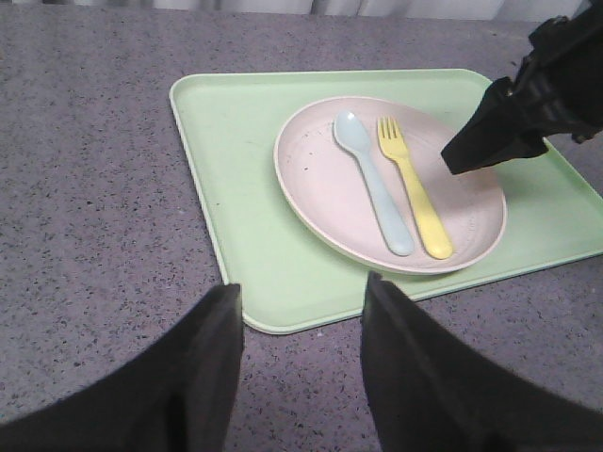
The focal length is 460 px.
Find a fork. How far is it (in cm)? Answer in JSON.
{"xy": [434, 235], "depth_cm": 36.7}
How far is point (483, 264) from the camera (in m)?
0.374
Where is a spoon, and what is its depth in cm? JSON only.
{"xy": [350, 134], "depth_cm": 42.8}
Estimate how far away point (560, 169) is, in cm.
48.0
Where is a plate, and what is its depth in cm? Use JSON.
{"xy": [321, 181], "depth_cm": 39.3}
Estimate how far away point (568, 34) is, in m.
0.271
